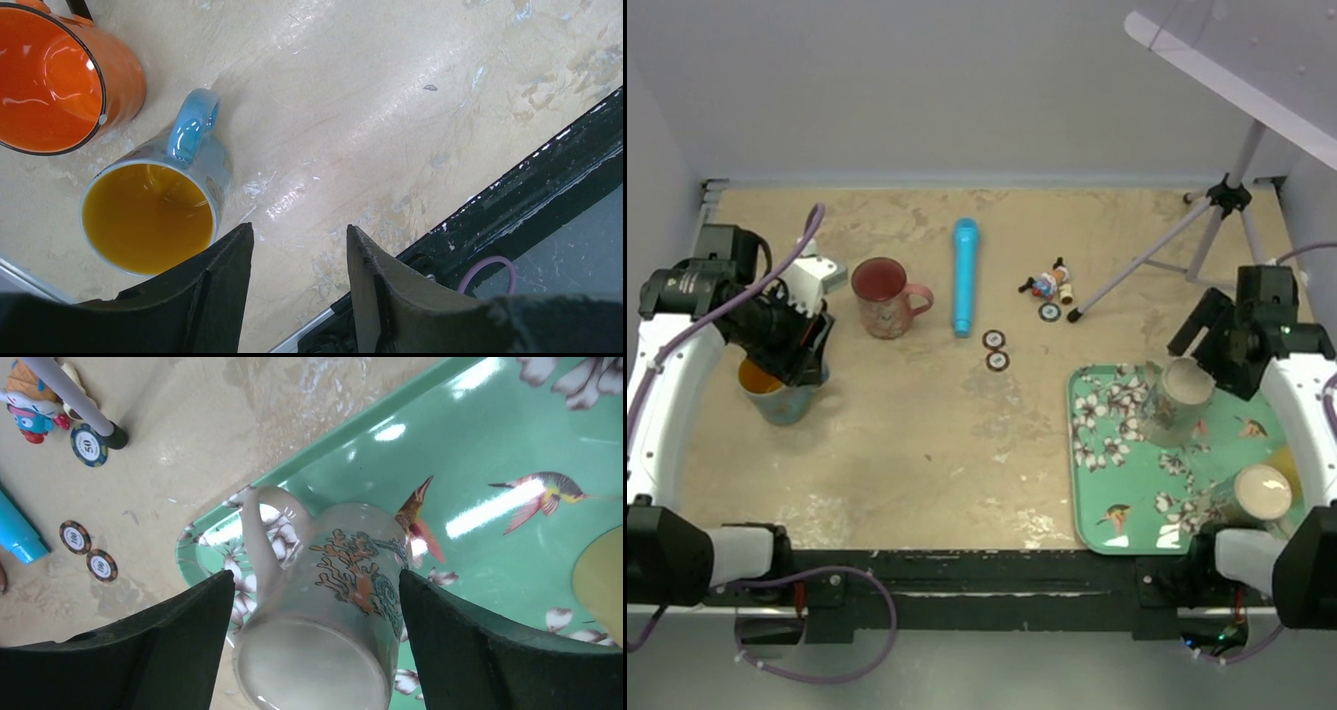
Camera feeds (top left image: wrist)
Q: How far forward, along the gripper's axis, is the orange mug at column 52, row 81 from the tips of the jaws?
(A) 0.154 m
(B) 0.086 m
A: A
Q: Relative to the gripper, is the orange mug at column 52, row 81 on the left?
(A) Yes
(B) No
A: A
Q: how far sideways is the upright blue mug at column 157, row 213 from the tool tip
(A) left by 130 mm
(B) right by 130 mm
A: A
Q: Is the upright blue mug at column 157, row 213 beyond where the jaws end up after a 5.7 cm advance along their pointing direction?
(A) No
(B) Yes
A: B
